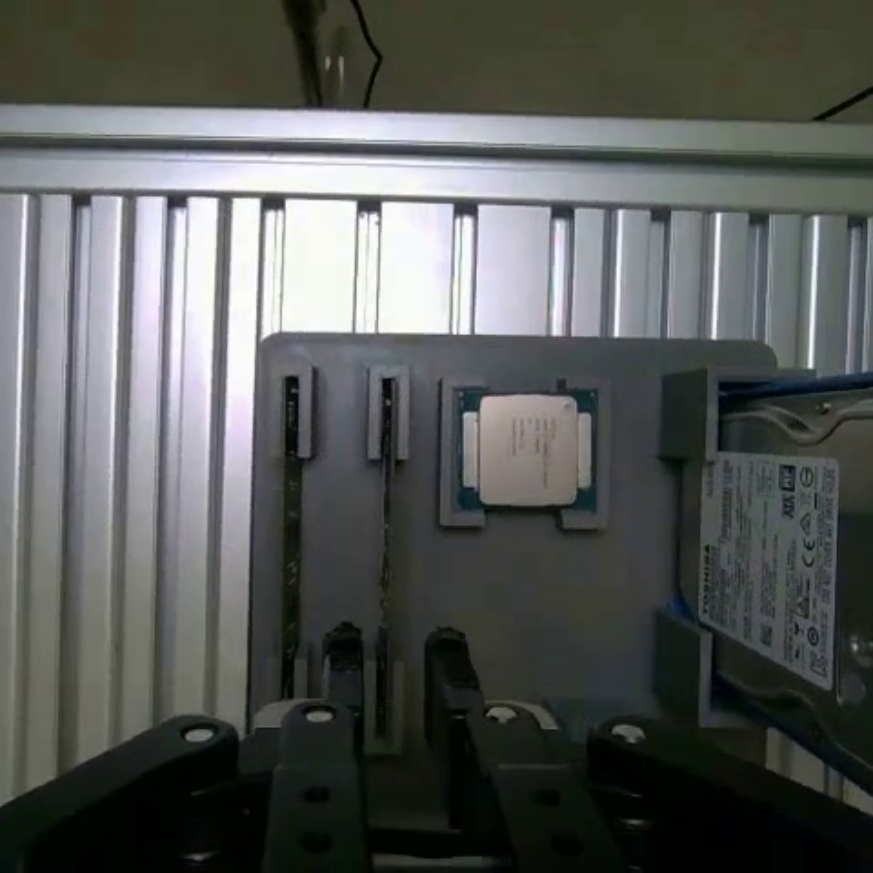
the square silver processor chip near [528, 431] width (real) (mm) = 37
